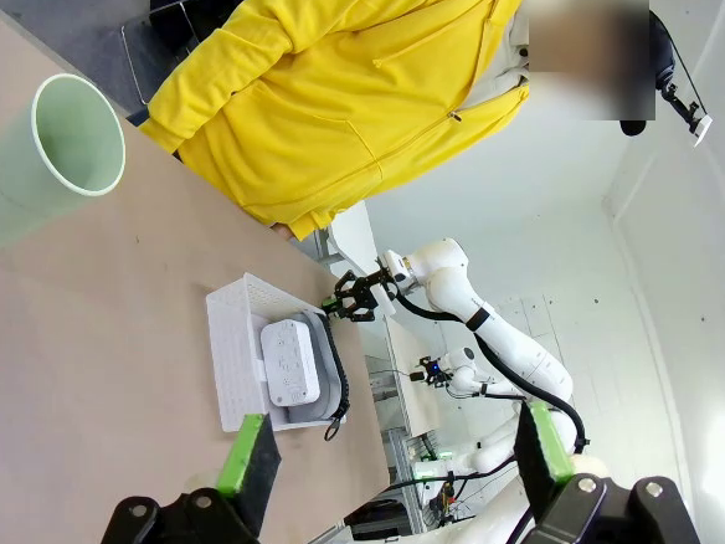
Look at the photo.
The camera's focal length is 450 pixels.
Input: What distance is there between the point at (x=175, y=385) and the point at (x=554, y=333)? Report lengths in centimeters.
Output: About 350.8 cm.
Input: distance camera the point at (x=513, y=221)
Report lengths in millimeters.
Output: The depth is 3807 mm.
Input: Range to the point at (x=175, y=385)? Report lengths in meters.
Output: It's 0.490 m away.
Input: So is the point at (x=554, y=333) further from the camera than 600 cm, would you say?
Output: No.
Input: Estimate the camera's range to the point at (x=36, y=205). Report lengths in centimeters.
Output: 23.1 cm.
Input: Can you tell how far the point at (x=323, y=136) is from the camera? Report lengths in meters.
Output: 0.731 m.
